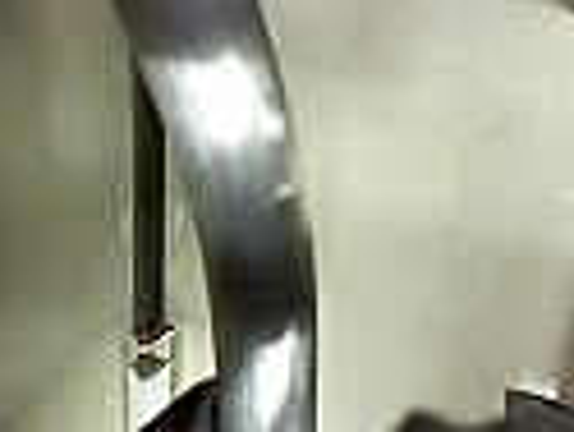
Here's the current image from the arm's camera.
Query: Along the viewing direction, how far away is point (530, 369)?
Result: Roughly 61.1 cm
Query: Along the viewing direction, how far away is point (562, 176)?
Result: Roughly 56.8 cm
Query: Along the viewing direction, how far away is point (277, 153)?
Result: Roughly 12.1 cm
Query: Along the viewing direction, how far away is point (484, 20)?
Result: Roughly 57.6 cm
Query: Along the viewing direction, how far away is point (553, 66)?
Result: Roughly 55.7 cm
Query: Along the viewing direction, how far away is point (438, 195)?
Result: Roughly 63.0 cm
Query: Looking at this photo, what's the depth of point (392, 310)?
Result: Roughly 68.1 cm
